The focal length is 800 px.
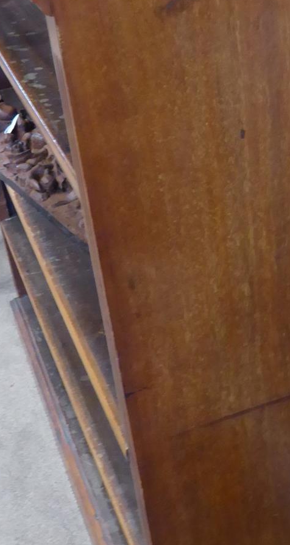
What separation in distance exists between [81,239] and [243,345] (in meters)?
0.27

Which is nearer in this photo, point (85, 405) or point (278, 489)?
point (278, 489)

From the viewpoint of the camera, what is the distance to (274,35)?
2.07 ft

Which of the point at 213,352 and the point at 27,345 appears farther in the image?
the point at 27,345

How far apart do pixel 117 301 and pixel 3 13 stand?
29.0 inches

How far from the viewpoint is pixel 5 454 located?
1683 mm

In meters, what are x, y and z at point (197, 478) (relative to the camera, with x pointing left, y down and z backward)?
(-0.05, 0.21, -0.81)

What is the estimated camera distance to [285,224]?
725 mm

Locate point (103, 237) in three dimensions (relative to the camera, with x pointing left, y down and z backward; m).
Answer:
(0.03, -0.03, -0.66)

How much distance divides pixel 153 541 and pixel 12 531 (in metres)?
0.76

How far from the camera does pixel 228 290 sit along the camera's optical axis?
2.39 feet

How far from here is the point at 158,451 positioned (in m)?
0.77

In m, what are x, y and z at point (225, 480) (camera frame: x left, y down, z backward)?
(-0.08, 0.22, -0.83)

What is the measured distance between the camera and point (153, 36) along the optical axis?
1.96 ft

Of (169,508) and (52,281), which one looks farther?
(52,281)

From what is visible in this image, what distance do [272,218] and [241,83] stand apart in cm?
13

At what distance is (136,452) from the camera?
76cm

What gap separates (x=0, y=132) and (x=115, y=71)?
97 cm

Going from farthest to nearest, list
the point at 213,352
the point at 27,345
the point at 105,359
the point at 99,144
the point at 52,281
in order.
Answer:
the point at 27,345 > the point at 52,281 > the point at 105,359 > the point at 213,352 > the point at 99,144

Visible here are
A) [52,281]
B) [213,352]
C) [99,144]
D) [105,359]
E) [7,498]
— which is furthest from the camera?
[7,498]

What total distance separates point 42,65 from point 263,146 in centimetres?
49

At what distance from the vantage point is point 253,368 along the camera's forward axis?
0.78m

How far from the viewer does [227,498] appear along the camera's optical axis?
2.75ft
